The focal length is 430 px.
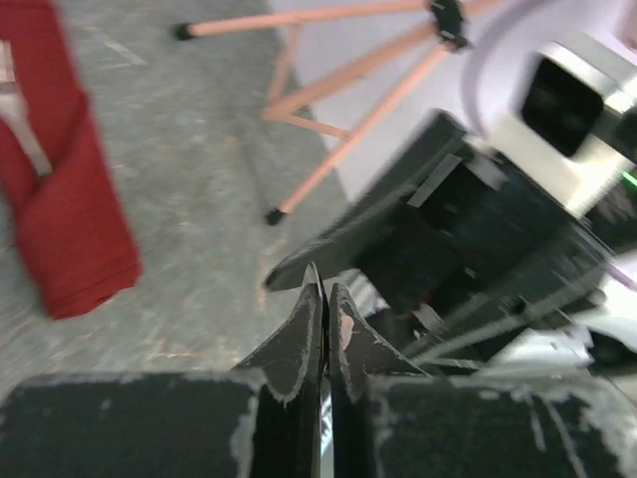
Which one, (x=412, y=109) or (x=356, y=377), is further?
(x=412, y=109)

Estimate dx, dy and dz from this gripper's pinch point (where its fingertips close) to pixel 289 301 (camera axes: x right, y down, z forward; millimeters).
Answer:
(-42, 64, 425)

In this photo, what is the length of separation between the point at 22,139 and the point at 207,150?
213 mm

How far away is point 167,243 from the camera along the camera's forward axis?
437 mm

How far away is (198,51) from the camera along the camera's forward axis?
1.824 ft

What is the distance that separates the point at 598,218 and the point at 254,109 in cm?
49.5

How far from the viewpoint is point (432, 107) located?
71.6cm

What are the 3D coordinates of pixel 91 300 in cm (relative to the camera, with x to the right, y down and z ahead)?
(-17.2, 4.6, 32.9)

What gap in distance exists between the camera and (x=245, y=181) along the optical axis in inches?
22.20

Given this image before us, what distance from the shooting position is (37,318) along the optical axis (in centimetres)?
32.0

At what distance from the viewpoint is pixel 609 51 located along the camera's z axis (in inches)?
6.96

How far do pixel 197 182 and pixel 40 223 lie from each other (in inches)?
7.64

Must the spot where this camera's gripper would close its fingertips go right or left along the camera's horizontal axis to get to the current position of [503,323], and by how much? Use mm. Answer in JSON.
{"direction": "right", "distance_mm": 76}

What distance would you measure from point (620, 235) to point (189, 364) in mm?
369

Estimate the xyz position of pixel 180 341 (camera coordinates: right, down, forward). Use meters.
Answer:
(-0.132, 0.098, 0.417)

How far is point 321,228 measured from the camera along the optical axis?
2.286 feet

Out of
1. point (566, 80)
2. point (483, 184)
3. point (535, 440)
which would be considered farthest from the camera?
point (483, 184)

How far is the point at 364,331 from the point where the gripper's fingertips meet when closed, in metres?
0.05

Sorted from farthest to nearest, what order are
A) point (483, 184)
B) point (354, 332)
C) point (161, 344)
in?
point (161, 344), point (483, 184), point (354, 332)

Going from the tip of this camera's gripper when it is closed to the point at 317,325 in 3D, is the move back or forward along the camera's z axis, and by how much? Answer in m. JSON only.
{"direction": "back", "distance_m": 0.045}

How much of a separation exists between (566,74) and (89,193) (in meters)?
0.34

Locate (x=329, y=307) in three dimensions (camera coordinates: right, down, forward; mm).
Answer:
(3, 19, 119)

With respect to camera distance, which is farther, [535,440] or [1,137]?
[1,137]

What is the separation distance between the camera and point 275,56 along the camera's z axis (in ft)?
2.35

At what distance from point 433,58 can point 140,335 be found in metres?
0.41

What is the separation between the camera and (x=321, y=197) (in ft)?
2.38

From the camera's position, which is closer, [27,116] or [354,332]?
[354,332]
